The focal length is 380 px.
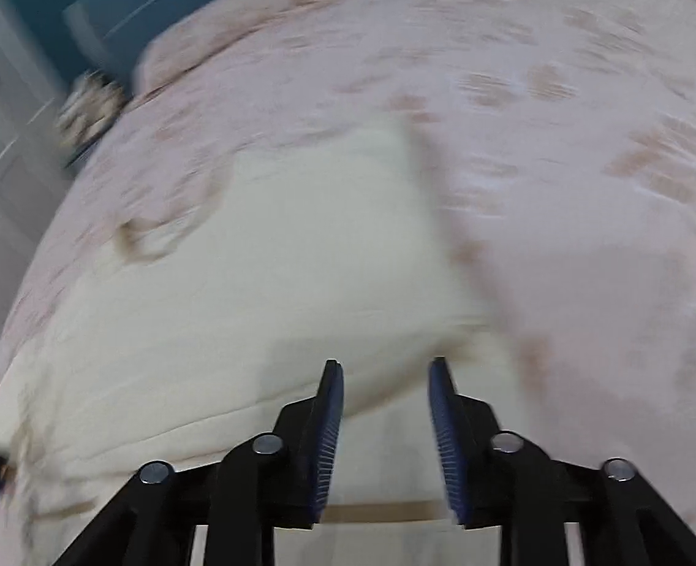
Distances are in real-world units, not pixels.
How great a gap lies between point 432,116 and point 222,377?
29.6cm

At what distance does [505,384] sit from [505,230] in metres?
0.104

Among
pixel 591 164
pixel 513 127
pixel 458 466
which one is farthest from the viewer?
pixel 513 127

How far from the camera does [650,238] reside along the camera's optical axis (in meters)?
0.182

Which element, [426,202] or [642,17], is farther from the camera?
[642,17]

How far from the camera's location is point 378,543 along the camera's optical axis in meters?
0.142

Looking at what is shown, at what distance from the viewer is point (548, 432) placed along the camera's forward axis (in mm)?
155

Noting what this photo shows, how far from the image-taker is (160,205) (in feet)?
1.573

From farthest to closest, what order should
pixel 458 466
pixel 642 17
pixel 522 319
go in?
pixel 642 17
pixel 522 319
pixel 458 466

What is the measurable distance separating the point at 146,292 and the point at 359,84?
357 mm

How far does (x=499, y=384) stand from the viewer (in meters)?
0.181

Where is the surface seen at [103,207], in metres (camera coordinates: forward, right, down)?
(0.621, -0.481, -0.143)

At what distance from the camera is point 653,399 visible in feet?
0.448

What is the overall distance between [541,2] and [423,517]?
72.4 cm

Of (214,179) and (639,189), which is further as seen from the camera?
(214,179)

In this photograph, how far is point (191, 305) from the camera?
12.03 inches

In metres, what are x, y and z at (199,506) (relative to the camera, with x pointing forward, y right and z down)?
(0.067, -0.033, 0.048)

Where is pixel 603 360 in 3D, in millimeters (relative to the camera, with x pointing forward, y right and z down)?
(161, 130, 41)

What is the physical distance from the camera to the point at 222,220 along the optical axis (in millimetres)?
364

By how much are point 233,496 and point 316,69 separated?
61.9 centimetres

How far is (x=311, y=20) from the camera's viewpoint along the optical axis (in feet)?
2.715

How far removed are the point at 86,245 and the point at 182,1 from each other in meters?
1.234

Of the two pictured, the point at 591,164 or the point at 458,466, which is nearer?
the point at 458,466
